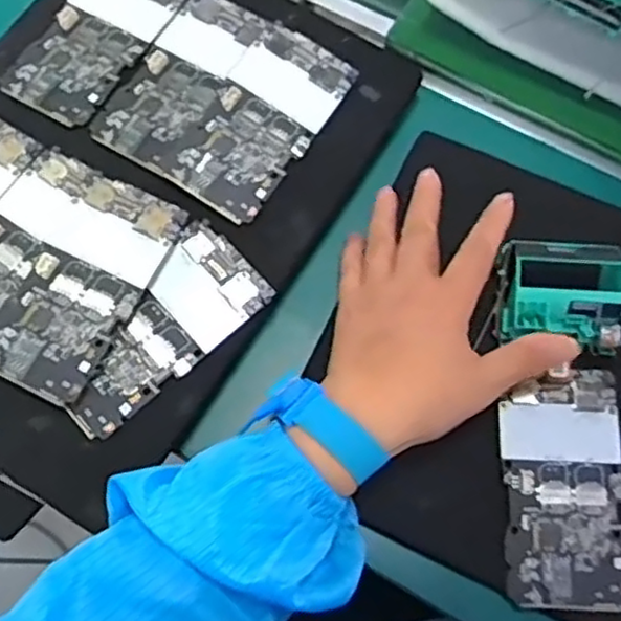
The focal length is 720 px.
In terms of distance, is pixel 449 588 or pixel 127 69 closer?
pixel 449 588

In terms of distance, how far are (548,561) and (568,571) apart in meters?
0.012

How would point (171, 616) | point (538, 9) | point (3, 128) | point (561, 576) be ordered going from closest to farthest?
point (171, 616), point (561, 576), point (3, 128), point (538, 9)

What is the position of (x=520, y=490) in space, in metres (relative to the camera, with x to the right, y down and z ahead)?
(0.118, 0.101, 0.405)

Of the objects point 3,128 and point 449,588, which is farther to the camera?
point 3,128

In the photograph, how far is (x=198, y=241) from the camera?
429 mm

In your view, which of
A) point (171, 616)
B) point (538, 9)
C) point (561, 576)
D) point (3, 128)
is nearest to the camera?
point (171, 616)

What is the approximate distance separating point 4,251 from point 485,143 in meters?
0.315

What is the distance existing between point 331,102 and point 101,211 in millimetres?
160

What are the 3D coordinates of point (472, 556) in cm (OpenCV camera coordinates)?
(8.9, 13.5, 39.7)

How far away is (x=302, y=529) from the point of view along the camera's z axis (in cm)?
34.3

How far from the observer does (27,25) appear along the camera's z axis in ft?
1.568

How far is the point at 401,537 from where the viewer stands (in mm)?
402

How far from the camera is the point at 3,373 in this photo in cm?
39.0

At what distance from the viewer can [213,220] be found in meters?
0.434

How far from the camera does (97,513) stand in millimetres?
384

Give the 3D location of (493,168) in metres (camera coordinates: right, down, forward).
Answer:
(0.123, -0.096, 0.491)

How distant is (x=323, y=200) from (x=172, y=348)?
13.3 centimetres

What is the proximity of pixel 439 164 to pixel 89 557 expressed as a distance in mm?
325

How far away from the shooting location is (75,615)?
331 millimetres

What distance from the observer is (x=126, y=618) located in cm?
33.1
